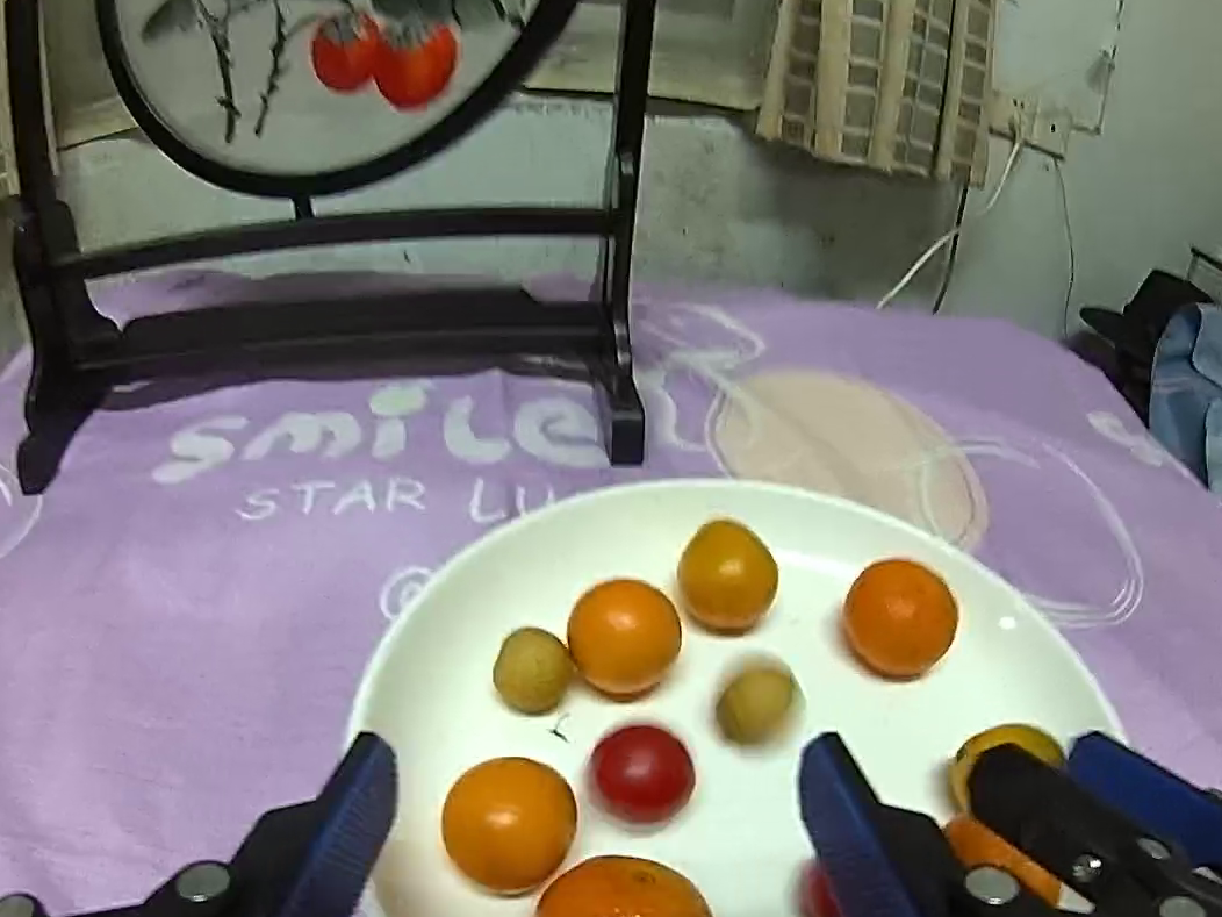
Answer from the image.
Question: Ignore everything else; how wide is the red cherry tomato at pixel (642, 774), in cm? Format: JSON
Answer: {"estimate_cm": 2.8}

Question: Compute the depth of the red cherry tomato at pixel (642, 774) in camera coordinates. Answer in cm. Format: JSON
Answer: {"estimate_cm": 19.0}

